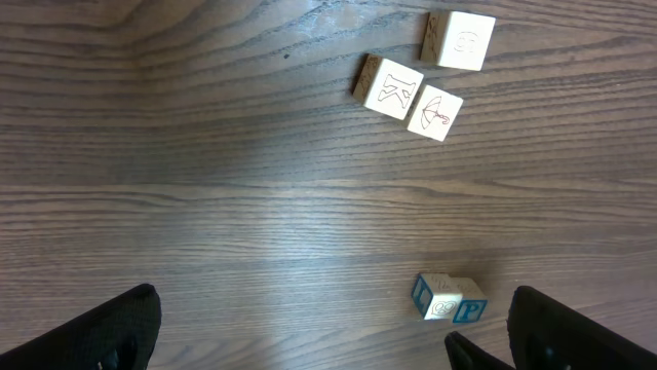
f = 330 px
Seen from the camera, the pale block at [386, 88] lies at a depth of 0.200 metres.
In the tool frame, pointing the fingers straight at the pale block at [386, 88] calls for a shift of 0.034 metres to the right and 0.036 metres up.
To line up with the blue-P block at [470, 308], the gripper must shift right.
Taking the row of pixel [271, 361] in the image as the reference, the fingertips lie above it.
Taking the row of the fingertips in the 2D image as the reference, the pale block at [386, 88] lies above it.
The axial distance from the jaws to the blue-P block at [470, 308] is 0.154 metres.
